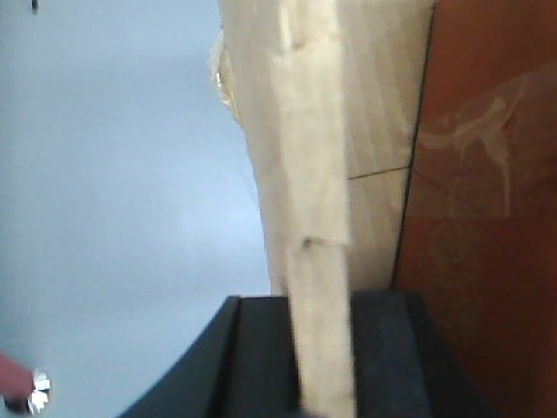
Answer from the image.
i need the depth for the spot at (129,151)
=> 1.073 m, roughly.
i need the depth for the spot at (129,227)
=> 1.091 m, roughly.
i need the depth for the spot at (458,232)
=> 0.211 m, roughly.
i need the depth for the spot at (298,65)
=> 0.078 m, roughly.
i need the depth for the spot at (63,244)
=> 1.097 m, roughly.
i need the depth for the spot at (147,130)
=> 1.076 m, roughly.
